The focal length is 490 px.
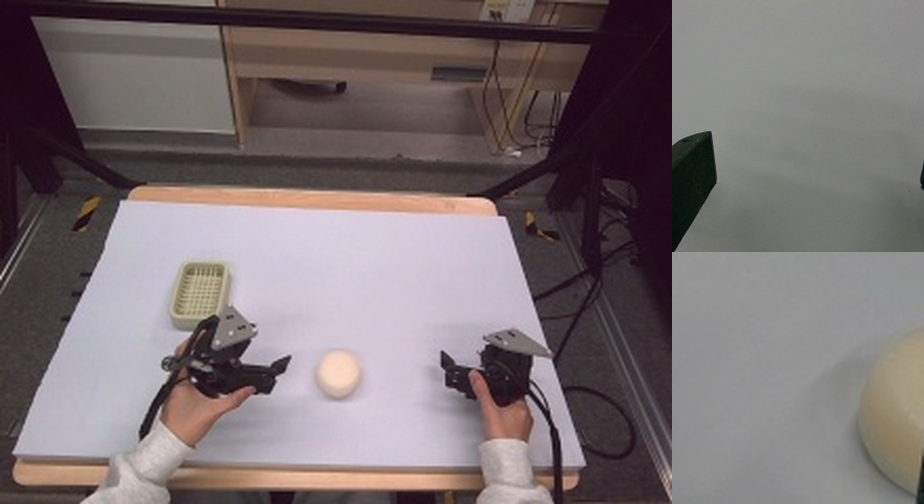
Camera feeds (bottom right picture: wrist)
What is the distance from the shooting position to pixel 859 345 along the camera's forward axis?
0.240 meters

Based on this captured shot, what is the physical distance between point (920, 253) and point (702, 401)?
0.158 metres

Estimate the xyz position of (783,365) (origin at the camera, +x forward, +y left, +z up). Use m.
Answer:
(0.225, 0.007, 0.005)

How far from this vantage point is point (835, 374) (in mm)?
226

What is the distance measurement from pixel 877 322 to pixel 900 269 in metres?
0.046

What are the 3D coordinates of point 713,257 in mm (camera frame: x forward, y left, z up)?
(268, 46, 65)

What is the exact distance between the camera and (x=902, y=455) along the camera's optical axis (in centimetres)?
17.8

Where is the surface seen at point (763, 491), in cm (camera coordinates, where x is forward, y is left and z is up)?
(18.3, 1.3, -4.3)

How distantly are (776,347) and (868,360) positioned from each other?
0.138 ft

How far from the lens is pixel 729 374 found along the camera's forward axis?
0.713 feet

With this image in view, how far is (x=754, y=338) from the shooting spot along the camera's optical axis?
0.234 meters

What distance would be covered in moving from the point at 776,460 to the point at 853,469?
3.0 cm

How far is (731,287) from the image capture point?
255mm

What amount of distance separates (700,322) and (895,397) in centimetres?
10.2

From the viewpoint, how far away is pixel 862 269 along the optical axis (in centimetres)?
27.8

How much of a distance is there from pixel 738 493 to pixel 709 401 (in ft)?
0.147

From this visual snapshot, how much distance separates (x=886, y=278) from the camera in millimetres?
276

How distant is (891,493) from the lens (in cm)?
19.1
